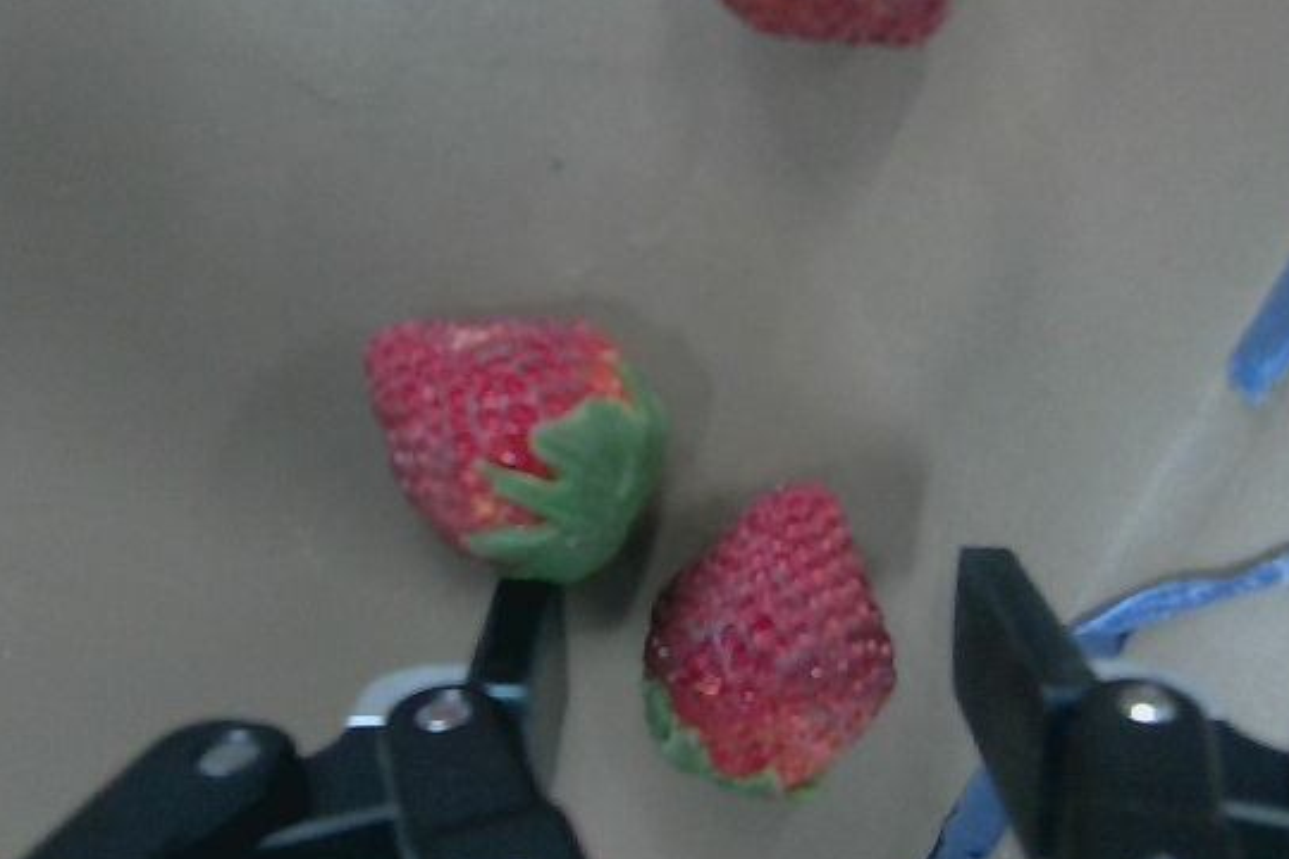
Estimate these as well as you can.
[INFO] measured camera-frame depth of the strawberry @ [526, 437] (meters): 0.123
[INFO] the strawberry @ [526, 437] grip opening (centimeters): 3.2
